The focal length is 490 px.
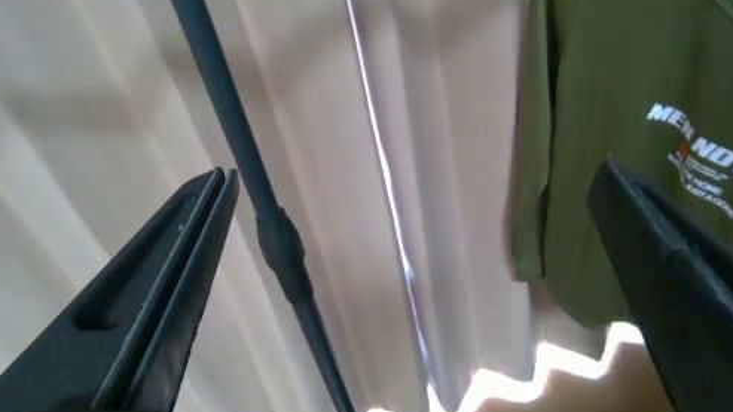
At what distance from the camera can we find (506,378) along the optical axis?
100.8 centimetres

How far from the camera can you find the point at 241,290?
718mm

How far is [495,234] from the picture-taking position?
2.518 feet

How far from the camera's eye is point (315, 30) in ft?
1.718

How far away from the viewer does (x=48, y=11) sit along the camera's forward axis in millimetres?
463

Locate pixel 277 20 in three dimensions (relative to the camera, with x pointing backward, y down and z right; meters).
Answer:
(-0.511, -0.198, -0.094)

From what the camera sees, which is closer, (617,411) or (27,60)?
(27,60)

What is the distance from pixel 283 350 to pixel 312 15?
54.9cm

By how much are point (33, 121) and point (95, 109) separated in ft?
0.228

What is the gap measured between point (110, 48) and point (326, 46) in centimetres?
22.1

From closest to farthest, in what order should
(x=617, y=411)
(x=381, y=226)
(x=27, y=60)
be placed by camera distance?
(x=27, y=60), (x=381, y=226), (x=617, y=411)

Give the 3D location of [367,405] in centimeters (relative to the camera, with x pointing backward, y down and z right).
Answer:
(-97.6, 40.3, 0.4)

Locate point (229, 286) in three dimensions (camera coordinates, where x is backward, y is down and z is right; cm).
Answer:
(-70.8, 11.7, -19.8)

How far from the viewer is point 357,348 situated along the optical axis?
868 millimetres

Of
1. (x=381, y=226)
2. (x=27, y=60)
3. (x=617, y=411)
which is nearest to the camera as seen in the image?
(x=27, y=60)

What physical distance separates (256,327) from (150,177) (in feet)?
1.009

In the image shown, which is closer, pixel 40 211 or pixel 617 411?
pixel 40 211

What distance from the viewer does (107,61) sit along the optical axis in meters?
0.500

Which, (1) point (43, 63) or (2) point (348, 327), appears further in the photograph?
(2) point (348, 327)

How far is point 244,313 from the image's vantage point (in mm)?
745

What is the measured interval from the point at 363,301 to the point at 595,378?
65.4 centimetres

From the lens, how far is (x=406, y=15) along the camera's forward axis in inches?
20.90

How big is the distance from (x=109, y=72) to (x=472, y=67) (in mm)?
407
